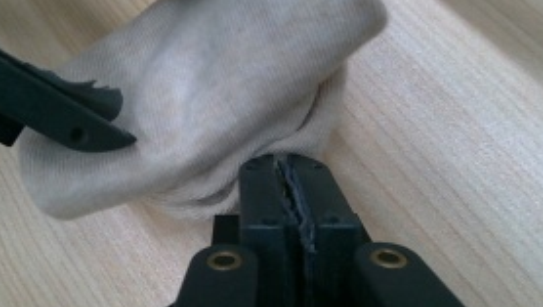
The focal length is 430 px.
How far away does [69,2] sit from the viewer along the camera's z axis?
0.140 meters

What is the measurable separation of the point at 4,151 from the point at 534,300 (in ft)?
0.500

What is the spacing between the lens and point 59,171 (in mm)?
95

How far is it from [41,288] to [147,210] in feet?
0.124

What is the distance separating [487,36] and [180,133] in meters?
0.088

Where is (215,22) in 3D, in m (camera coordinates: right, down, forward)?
(-0.012, -0.028, 0.092)

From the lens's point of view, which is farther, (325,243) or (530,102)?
(530,102)

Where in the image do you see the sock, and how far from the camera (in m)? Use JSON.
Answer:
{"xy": [221, 63], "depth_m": 0.090}

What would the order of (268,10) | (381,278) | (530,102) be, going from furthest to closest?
(530,102) → (268,10) → (381,278)

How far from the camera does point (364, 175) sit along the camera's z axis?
114mm

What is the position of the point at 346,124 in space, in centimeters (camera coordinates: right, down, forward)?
(2.0, -0.8, 11.8)

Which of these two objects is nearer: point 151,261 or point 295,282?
point 295,282

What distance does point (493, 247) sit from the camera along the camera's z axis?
10.6 centimetres

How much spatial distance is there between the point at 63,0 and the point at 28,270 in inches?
3.50

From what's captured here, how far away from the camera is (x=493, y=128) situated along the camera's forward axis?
0.373ft

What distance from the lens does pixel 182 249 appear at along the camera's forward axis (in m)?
0.115

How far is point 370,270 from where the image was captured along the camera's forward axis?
57 mm

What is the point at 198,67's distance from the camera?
0.303 feet
